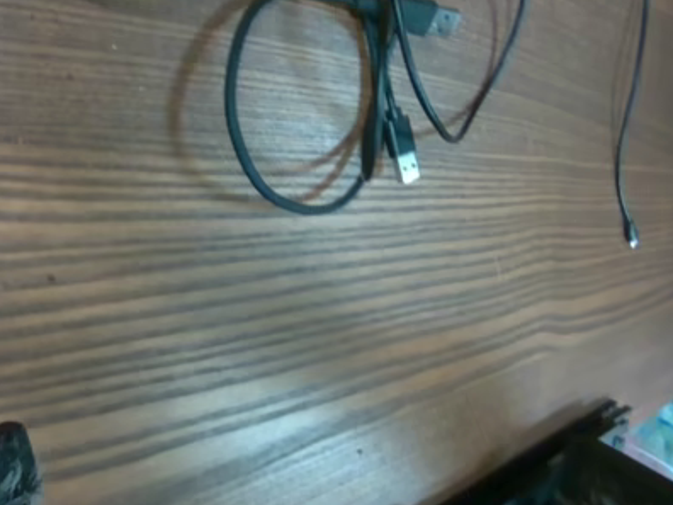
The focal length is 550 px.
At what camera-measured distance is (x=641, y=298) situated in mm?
545

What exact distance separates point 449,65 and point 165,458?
9.08 inches

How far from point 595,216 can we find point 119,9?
38.4 centimetres

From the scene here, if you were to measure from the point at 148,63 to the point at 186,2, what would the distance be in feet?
0.084

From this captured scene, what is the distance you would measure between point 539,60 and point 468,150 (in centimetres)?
8.4

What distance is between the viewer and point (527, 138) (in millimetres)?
352

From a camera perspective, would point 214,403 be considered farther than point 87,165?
Yes

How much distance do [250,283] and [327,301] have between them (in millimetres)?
46

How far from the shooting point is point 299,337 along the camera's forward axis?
25.6cm

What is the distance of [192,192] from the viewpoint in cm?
20.4

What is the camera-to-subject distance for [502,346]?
382 mm

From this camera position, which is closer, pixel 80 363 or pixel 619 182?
pixel 80 363

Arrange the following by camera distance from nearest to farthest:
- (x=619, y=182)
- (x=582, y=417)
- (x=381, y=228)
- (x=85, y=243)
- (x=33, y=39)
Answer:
(x=33, y=39)
(x=85, y=243)
(x=381, y=228)
(x=619, y=182)
(x=582, y=417)

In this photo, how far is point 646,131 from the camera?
47.2 cm

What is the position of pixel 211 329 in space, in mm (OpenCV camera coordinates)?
(-51, 31, 222)

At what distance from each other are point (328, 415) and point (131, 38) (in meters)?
0.194

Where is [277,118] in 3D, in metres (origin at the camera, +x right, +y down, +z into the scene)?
(-0.024, -0.054, 0.223)

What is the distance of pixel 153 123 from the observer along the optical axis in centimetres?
18.8

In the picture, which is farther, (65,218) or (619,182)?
(619,182)

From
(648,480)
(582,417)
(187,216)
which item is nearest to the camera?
(648,480)

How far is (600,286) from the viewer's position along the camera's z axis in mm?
474

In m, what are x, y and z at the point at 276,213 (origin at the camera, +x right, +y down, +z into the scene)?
(-0.026, -0.016, 0.232)

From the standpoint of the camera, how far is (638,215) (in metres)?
0.499
